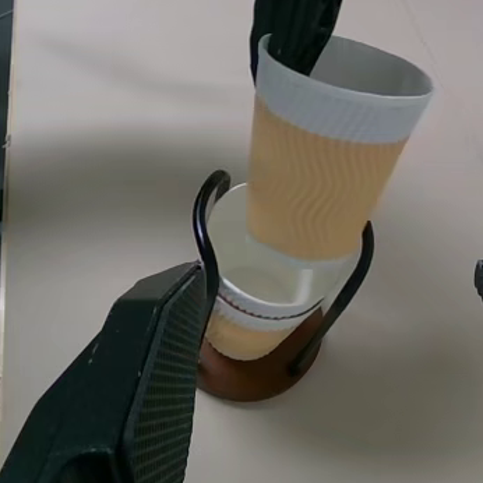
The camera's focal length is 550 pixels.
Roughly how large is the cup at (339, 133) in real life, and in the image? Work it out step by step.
True span ≈ 9.5 cm
Endpoints: (328, 259), (348, 40)
Span in the image = √((348 − 328)² + (259 − 40)²) = 220 px
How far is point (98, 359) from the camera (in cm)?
6.9
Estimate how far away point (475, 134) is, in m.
0.509
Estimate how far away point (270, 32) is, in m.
0.229
